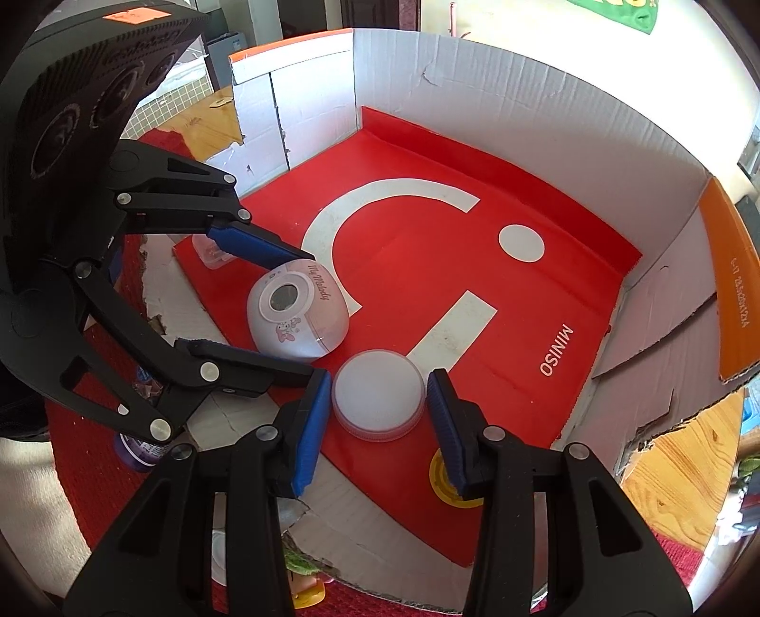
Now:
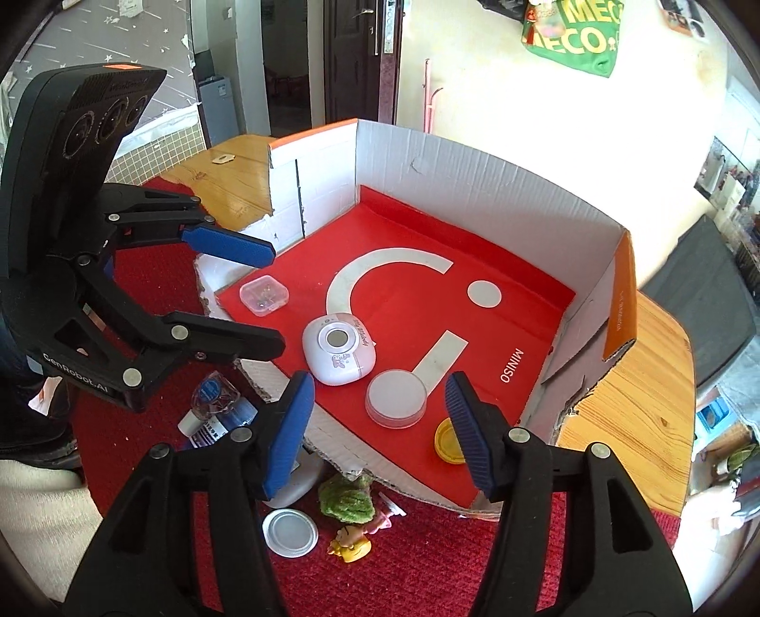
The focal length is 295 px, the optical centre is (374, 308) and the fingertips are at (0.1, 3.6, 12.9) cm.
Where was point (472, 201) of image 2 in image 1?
[505, 117]
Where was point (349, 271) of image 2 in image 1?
[338, 207]
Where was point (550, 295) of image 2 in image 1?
[608, 252]
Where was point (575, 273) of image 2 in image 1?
[642, 224]
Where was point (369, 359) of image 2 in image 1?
[335, 328]
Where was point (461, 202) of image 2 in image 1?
[490, 119]
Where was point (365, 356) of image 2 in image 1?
[325, 324]
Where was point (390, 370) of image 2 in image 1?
[373, 351]
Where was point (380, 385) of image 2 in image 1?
[353, 373]
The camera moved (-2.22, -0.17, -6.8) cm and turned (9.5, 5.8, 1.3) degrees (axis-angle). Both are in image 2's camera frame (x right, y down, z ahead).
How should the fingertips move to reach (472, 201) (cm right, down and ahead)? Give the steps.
Same point in image 1: (505, 117)
Lens distortion: too large to triangulate
Depth ≈ 24.1 cm
Right of the camera ≈ 8.8 cm
Down from the camera ≈ -9.6 cm
From the fingertips = (right, down, depth) - fingertips = (8.8, -9.6, 24.1) - (0.1, 3.6, 12.9) = (8.7, -13.2, 11.2) cm
Between the fingers? no
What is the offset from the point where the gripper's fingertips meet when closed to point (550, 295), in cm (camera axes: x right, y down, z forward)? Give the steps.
Same point in image 1: (608, 252)
Lens distortion: too large to triangulate
Depth ≈ 23.7 cm
Right of the camera ≈ 16.3 cm
Down from the camera ≈ -1.2 cm
From the fingertips = (right, down, depth) - fingertips = (16.3, -1.2, 23.7) - (0.1, 3.6, 12.9) = (16.2, -4.8, 10.8) cm
Between the fingers? no
